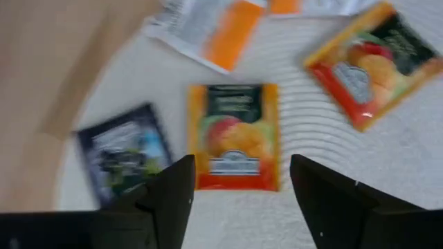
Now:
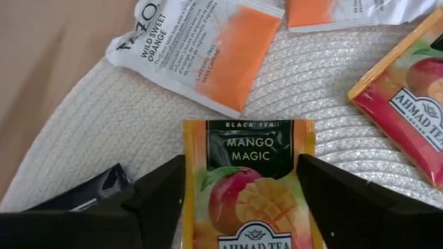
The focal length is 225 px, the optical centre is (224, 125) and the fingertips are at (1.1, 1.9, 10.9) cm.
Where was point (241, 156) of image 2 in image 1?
[227, 108]
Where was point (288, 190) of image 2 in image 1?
[258, 131]
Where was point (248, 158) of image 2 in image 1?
[232, 109]
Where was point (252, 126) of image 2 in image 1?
[236, 88]
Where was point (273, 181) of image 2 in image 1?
[248, 125]
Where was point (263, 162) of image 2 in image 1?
[241, 111]
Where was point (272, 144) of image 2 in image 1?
[248, 100]
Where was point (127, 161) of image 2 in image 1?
[155, 99]
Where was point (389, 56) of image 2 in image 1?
[337, 37]
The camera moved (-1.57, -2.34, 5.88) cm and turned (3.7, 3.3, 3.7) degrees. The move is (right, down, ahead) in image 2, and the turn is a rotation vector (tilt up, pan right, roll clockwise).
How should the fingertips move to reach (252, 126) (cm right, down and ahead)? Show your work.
Match in image 1: (236, 88)
Lens distortion: small
With the camera's turn undone = (236, 88) rotated by (-3.7, -3.3, -3.7) degrees = (221, 103)
Shift in x = 221 - 252 = -31 px
Pixels from centre = 221 - 224 = -3 px
Depth = (focal length × move right - pixels from centre × move ahead) / shift = (225 × (-1.57) - (-3) × 5.88) / (-31) = (-353.25 - (-17.64)) / (-31) = -335.61 / (-31) = 10.8 cm
Right of the camera = (x - centre x) × depth / focal length = (252 - 224) × 10.8 / 225 = 1.3 cm
Down from the camera = (y - centre y) × depth / focal length = (126 - 125) × 10.8 / 225 = 0.0 cm
Offset = (right, down, depth) - fingertips = (1.3, 0.0, 10.8) - (1.1, 1.9, 10.9) = (0.2, -1.9, -0.1) cm
Would closing now pinch that exact spot? maybe
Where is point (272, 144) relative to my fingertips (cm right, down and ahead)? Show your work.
Match in image 1: (248, 100)
Lens distortion: small
With the camera's turn undone = (248, 100) rotated by (-3.7, -3.3, -3.7) degrees = (234, 114)
Shift in x = 234 - 272 = -38 px
Pixels from centre = 234 - 224 = 10 px
Depth = (focal length × move right - pixels from centre × move ahead) / shift = (225 × (-1.57) - 10 × 5.88) / (-38) = (-353.25 - 58.8) / (-38) = -412.05 / (-38) = 10.8 cm
Right of the camera = (x - centre x) × depth / focal length = (272 - 224) × 10.8 / 225 = 2.3 cm
Down from the camera = (y - centre y) × depth / focal length = (144 - 125) × 10.8 / 225 = 0.9 cm
Offset = (right, down, depth) - fingertips = (2.3, 0.9, 10.8) - (1.1, 1.9, 10.9) = (1.2, -1.0, -0.1) cm
Would closing now pinch that exact spot? yes
